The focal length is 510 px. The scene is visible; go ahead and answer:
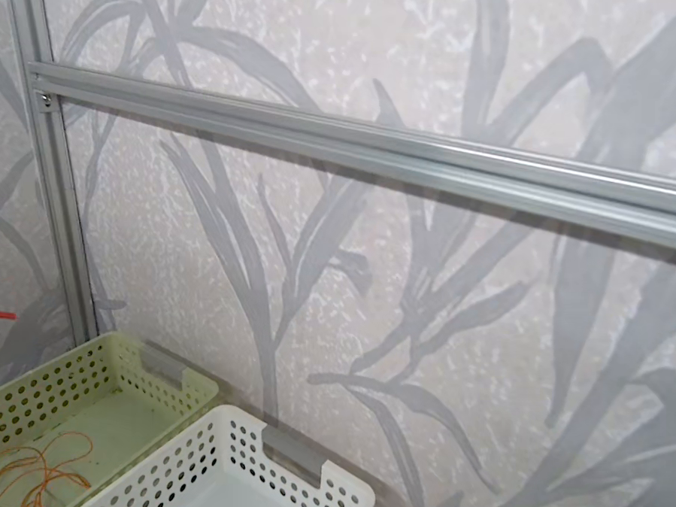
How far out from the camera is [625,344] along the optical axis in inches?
13.82

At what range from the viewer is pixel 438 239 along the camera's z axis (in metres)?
0.416

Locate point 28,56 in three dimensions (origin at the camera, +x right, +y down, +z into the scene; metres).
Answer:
(-0.401, -0.238, 0.656)

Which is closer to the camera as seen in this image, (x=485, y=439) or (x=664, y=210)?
(x=664, y=210)

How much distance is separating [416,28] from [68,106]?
0.524 meters

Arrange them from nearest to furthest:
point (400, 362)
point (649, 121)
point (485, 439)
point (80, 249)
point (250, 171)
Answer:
point (649, 121), point (485, 439), point (400, 362), point (250, 171), point (80, 249)

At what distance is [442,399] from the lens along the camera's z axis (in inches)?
17.98

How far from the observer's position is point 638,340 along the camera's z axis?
1.133 ft

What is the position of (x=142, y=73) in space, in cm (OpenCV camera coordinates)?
(-22.3, -19.0, 57.7)

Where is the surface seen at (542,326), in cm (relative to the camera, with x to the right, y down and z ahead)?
(15.3, 5.2, 38.3)

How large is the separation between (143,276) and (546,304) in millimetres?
531

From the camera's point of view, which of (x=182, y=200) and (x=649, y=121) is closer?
(x=649, y=121)

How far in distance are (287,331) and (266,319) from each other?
0.101 feet

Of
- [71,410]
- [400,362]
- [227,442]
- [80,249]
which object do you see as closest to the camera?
[400,362]

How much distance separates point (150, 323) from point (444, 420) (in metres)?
0.455

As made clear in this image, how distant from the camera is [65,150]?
714 millimetres

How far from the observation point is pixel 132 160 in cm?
63.5

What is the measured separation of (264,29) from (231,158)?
0.128 metres

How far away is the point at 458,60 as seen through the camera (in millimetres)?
366

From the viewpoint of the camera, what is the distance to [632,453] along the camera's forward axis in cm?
36.8

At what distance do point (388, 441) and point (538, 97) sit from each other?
332 millimetres

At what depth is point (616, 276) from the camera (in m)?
0.342

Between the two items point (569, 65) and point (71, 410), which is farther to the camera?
point (71, 410)
